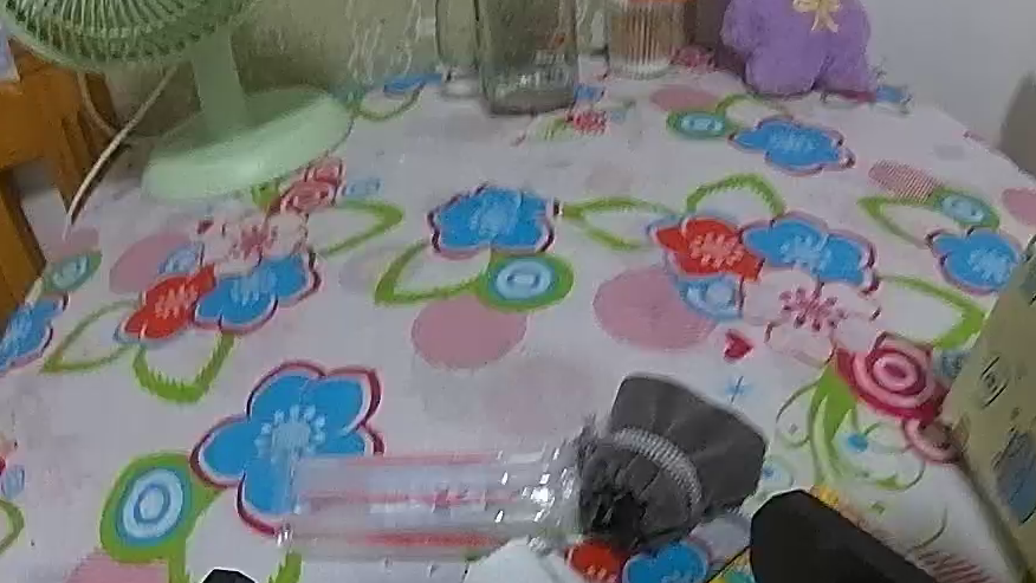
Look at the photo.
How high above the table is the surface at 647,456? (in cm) 3.9 cm
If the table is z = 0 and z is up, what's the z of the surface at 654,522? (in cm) 2.3 cm
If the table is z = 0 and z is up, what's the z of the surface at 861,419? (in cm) 0.0 cm
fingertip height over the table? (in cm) 9.3 cm
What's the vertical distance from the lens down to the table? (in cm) 20.6 cm
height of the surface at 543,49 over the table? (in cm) 5.1 cm
